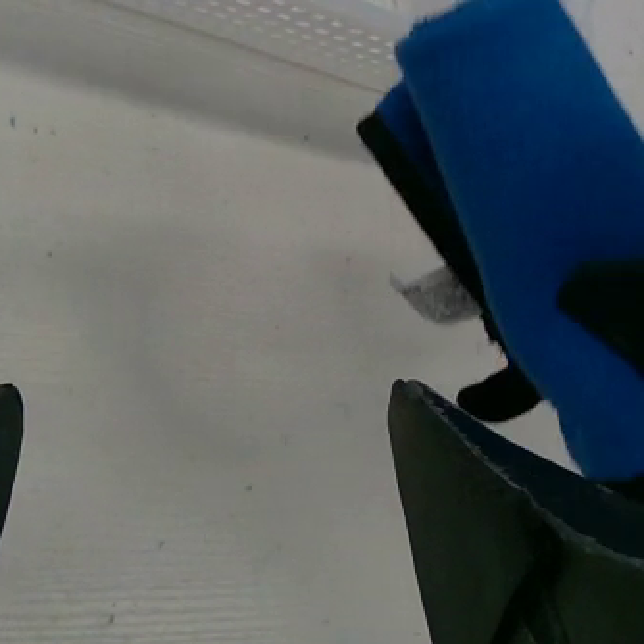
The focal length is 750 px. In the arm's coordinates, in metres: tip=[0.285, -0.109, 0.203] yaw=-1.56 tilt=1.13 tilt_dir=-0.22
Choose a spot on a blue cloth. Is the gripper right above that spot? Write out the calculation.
Blue cloth: at (554, 183)
Going straight down, the gripper lands at: (22, 421)
Offset right in the picture ≈ 0.098 m
Offset up in the picture ≈ 0.057 m
Picture right, in the arm's axes = (cos(yaw), sin(yaw)) = (cos(-1.56), sin(-1.56)) = (0.011, -1.000)
Picture up, in the arm's axes = (-sin(yaw), cos(yaw)) = (1.000, 0.011)
Move = offset right × picture right + offset up × picture up = 0.098 × (0.011, -1.000) + 0.057 × (1.000, 0.011) = (0.058, -0.097) m
Goal = tip + move = (0.285, -0.109) + (0.058, -0.097) = (0.343, -0.206) m
Length of the move = √(0.058² + (-0.097)²) = 0.113 m
Lined up (within 0.02 m)? 0.113 ≥ 0.02, so no
